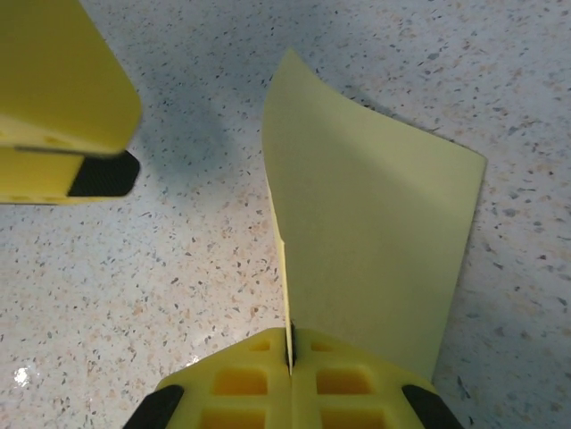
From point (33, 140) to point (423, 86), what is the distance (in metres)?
0.155

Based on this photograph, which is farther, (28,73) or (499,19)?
(499,19)

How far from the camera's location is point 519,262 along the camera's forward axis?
0.397 ft

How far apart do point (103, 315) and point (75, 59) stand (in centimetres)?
14.8

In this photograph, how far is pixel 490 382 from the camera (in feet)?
0.365

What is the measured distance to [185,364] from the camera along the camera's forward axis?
0.153 metres

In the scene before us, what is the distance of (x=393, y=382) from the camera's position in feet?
0.209

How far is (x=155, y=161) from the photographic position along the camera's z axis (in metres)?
0.211

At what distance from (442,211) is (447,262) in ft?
0.066

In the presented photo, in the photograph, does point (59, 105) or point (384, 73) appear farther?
point (384, 73)

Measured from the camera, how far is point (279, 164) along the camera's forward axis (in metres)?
0.175

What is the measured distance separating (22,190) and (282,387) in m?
0.116

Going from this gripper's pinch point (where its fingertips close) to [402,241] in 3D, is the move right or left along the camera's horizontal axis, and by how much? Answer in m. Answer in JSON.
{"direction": "right", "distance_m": 0.044}

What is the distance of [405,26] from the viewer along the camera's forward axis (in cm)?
18.0

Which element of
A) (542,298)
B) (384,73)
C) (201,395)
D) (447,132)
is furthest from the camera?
(384,73)

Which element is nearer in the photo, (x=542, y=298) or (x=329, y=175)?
(x=542, y=298)

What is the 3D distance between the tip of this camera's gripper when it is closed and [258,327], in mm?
57

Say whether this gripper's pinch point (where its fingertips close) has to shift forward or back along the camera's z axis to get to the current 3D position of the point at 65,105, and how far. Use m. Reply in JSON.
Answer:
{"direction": "back", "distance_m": 0.025}

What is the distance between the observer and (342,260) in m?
0.142

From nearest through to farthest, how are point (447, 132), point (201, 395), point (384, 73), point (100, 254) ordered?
point (201, 395)
point (447, 132)
point (384, 73)
point (100, 254)

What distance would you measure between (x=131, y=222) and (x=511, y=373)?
18.9 centimetres

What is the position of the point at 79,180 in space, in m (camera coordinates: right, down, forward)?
(-0.077, -0.014, 0.129)

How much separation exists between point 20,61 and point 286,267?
0.113 m

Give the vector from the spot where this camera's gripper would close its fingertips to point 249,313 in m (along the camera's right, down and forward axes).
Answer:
(-0.018, 0.006, 0.058)

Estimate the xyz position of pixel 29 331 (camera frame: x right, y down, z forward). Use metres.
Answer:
(-0.145, 0.064, 0.195)

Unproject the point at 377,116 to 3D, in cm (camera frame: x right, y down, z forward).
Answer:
(4.3, -4.8, 16.5)

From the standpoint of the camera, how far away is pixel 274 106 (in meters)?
0.192
